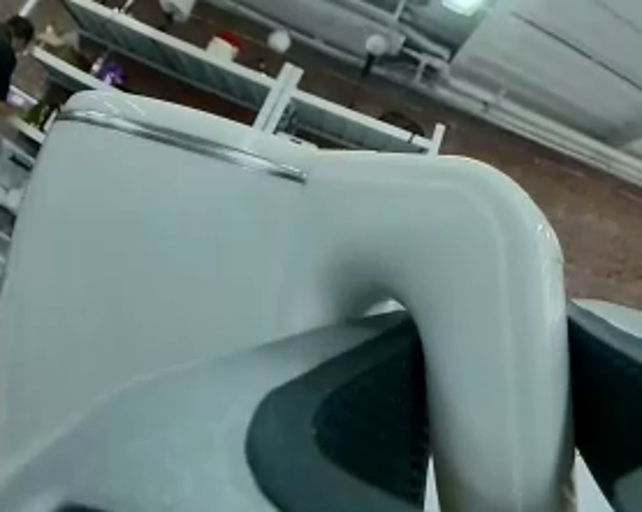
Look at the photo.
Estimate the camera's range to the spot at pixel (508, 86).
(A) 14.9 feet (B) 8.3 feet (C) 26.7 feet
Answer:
B
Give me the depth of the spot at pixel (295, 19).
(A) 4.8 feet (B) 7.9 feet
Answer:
B
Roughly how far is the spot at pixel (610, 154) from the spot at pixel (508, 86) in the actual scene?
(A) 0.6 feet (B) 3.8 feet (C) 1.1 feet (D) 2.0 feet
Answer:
B
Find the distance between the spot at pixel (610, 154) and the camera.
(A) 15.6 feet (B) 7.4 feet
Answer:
B
